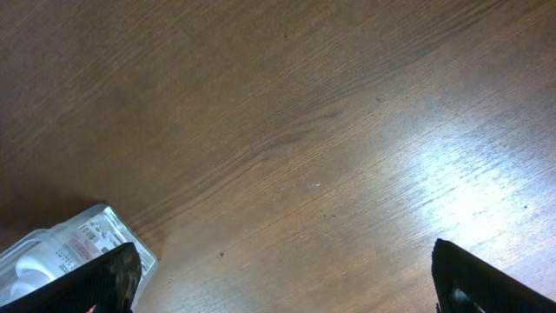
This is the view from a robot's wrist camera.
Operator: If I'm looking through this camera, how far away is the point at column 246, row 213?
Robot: Measured from the camera, the point at column 246, row 213 is 0.352 meters away.
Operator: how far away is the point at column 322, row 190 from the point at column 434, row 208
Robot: A straight line from the point at column 434, row 208 to the point at column 322, row 190 would be 0.138 meters long.
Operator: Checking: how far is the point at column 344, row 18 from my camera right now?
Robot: Relative to the camera, the point at column 344, row 18 sits at a depth of 0.295 meters.
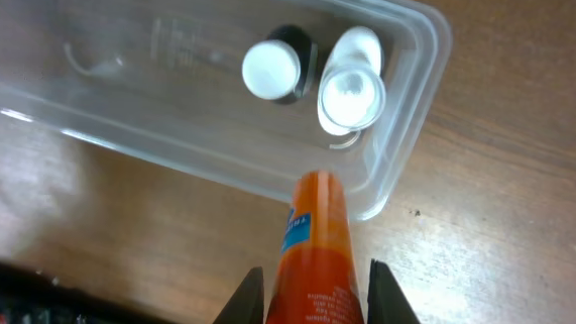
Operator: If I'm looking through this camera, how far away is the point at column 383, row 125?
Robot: Measured from the camera, the point at column 383, row 125 is 0.252 meters away.
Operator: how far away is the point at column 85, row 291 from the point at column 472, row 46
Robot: A straight line from the point at column 472, row 46 to the point at column 85, row 291 would be 0.500 meters long.
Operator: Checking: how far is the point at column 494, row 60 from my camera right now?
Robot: Relative to the camera, the point at column 494, row 60 sits at a depth of 0.260 meters.
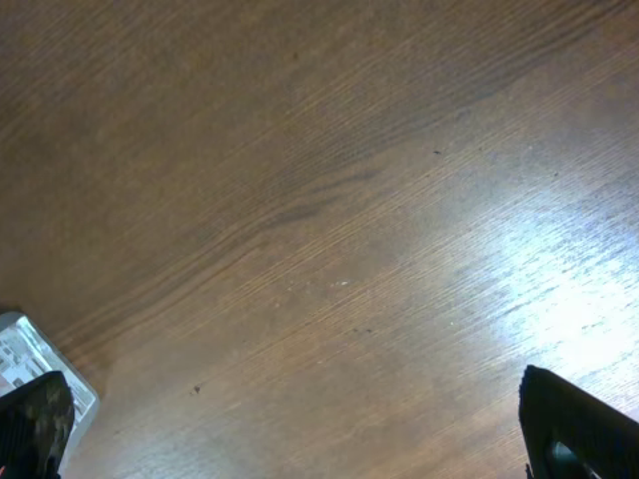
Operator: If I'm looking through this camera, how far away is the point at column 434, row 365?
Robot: Measured from the camera, the point at column 434, row 365 is 0.364 meters away.
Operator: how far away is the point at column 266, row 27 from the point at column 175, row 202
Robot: A straight line from the point at column 175, row 202 to the point at column 266, row 27 would be 0.142 meters long.
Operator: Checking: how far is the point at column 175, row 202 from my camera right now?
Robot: Relative to the camera, the point at column 175, row 202 sits at a depth of 0.320 meters.
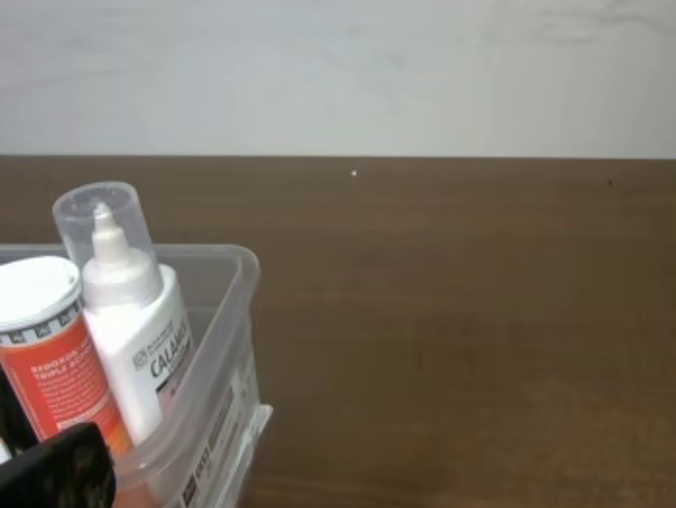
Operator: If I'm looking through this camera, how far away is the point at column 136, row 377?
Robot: Measured from the camera, the point at column 136, row 377 is 0.236 meters away.
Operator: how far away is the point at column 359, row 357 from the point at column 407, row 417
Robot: A straight line from the point at column 407, row 417 to the point at column 359, row 357 would be 0.056 meters long.
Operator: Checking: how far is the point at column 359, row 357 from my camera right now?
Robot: Relative to the camera, the point at column 359, row 357 sits at a depth of 0.375 meters.
